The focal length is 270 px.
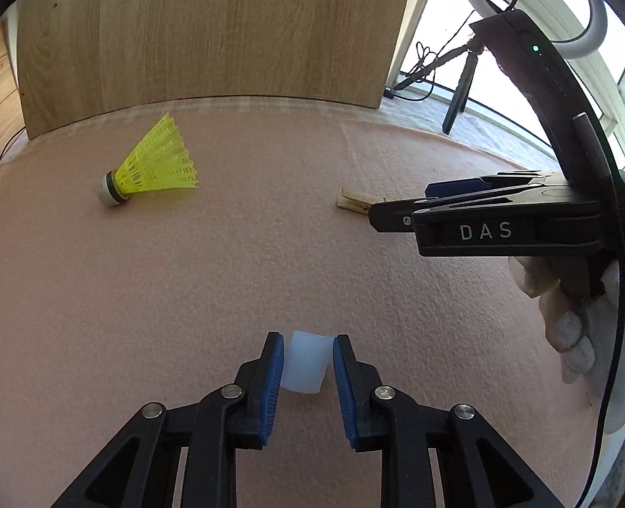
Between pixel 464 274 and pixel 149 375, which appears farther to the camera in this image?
pixel 464 274

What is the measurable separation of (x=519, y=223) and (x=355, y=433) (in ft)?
0.287

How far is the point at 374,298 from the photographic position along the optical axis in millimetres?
169

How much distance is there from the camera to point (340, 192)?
8.56 inches

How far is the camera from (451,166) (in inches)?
11.27

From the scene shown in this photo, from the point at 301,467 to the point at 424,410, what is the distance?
0.278 ft

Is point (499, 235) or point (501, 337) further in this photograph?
point (501, 337)

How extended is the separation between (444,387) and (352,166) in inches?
7.90

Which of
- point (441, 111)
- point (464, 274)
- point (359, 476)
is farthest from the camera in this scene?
point (441, 111)

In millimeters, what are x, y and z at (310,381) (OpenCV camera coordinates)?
(-1, 59, 115)

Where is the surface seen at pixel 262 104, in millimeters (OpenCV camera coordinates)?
(-60, -186, 288)

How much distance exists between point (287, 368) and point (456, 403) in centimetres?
11.9

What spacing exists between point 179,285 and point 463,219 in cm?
15.6

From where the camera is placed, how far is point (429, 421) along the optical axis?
6.3 cm

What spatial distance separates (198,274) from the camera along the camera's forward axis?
15.7cm

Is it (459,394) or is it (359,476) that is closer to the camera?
(359,476)

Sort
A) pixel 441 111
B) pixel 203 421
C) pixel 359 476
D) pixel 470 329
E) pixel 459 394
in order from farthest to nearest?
pixel 441 111 > pixel 470 329 > pixel 459 394 > pixel 359 476 > pixel 203 421

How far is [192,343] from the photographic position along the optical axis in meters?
0.134

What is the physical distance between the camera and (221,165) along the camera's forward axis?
8.40 inches

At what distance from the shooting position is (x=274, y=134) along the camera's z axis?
0.250m

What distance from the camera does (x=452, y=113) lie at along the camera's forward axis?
32.7cm

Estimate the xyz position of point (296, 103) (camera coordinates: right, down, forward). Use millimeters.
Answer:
(-20, -191, 299)

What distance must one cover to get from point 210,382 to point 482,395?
0.180 m
